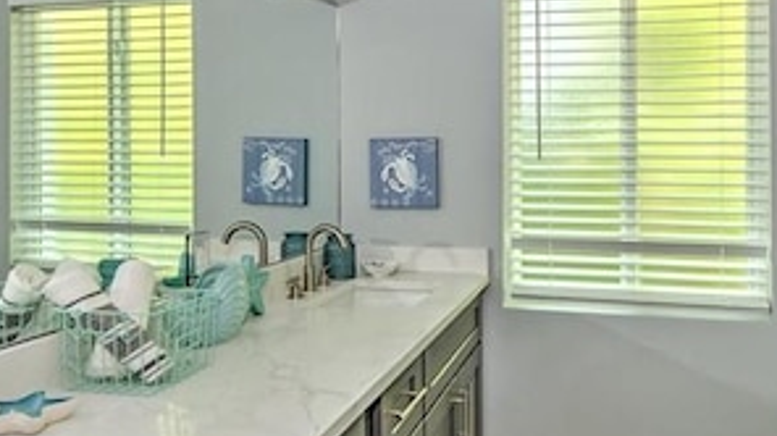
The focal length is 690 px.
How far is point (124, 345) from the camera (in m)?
1.400
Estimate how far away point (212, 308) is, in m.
1.729
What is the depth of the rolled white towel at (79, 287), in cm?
142.1
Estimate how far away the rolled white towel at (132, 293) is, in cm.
143.4
